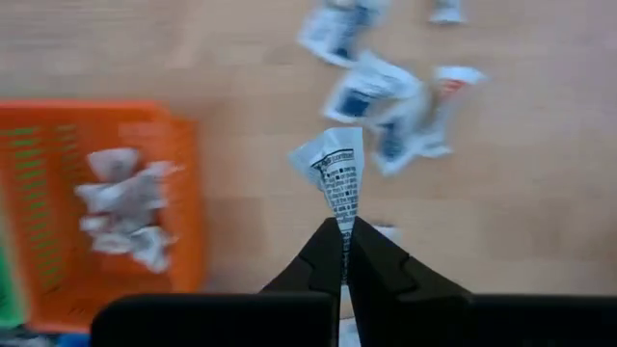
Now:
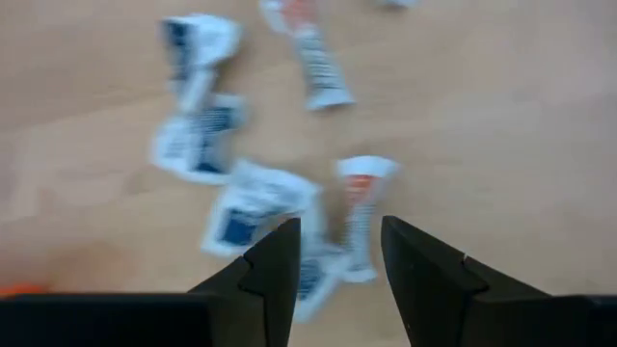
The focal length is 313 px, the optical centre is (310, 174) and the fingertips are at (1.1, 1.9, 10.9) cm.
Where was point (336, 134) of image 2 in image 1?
[445, 45]
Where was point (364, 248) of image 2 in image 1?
[442, 132]
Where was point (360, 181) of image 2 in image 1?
[452, 84]
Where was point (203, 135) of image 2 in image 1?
[349, 26]
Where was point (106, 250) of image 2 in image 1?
[242, 104]
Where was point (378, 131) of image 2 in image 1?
[477, 48]
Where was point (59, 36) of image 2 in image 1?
out of view
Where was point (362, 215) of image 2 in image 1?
[447, 109]
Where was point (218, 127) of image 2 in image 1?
[357, 22]
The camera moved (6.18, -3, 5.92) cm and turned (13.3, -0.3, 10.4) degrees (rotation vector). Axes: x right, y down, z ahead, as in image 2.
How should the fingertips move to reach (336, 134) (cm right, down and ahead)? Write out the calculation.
Match in image 1: (445, 45)
Lens distortion: small
Without the rotation = (445, 45) rotated by (-13.3, 0.3, -10.4) degrees = (420, 103)
Shift in x = 420 - 336 = 84 px
Pixels from centre = 420 - 310 = 110 px
Depth = (focal length * move right - pixels from centre * move ahead) / shift = (313 * 6.18 - 110 * 5.92) / 84 = (1934.34 - 651.2) / 84 = 1283.14 / 84 = 15.3 cm
Right of the camera = (x - centre x) * depth / focal length = (336 - 310) * 15.3 / 313 = 1.3 cm
Down from the camera = (y - centre y) * depth / focal length = (134 - 174) * 15.3 / 313 = -2.0 cm
From the fingertips = (right, down, depth) - fingertips = (1.3, -2.0, 15.3) - (1.1, 1.9, 10.9) = (0.2, -3.9, 4.4) cm
Would closing now pinch that exact spot? no
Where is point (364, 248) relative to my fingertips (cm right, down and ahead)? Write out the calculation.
Match in image 1: (442, 132)
Lens distortion: small
Without the rotation = (442, 132) rotated by (-13.3, 0.3, -10.4) degrees = (439, 181)
Shift in x = 439 - 364 = 75 px
Pixels from centre = 439 - 310 = 129 px
Depth = (focal length * move right - pixels from centre * move ahead) / shift = (313 * 6.18 - 129 * 5.92) / 75 = (1934.34 - 763.68) / 75 = 1170.66 / 75 = 15.6 cm
Right of the camera = (x - centre x) * depth / focal length = (364 - 310) * 15.6 / 313 = 2.7 cm
Down from the camera = (y - centre y) * depth / focal length = (248 - 174) * 15.6 / 313 = 3.7 cm
From the fingertips = (right, down, depth) - fingertips = (2.7, 3.7, 15.6) - (1.1, 1.9, 10.9) = (1.6, 1.8, 4.7) cm
Would closing now pinch that exact spot? no
